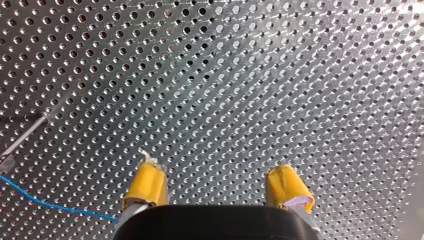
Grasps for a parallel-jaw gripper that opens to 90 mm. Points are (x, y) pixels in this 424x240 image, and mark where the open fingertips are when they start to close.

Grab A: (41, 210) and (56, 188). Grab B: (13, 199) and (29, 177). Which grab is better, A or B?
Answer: A

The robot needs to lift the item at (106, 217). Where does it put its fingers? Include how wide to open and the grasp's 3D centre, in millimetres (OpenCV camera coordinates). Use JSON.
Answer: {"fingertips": [[59, 214], [83, 196]], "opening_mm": 56, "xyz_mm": [-218, 119, 466]}

